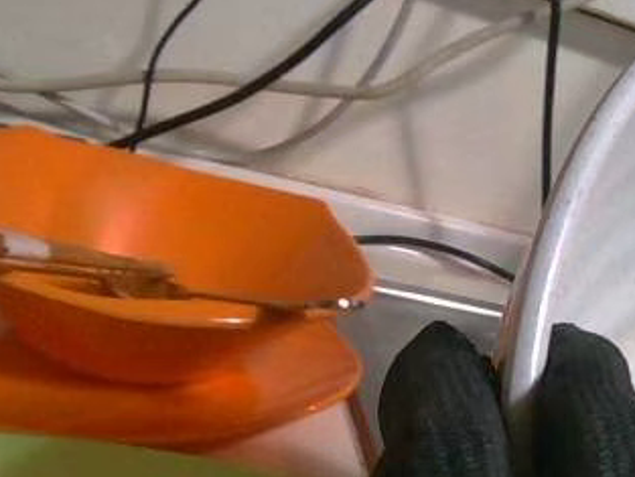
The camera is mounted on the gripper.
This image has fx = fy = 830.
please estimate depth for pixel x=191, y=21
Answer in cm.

approx. 54.5 cm

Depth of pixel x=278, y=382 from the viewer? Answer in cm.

approx. 36.5 cm

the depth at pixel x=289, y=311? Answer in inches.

approx. 11.9 in

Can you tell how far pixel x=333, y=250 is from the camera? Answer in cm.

approx. 40.5 cm

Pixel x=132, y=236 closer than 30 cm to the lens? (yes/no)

no

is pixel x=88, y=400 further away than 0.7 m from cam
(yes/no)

no

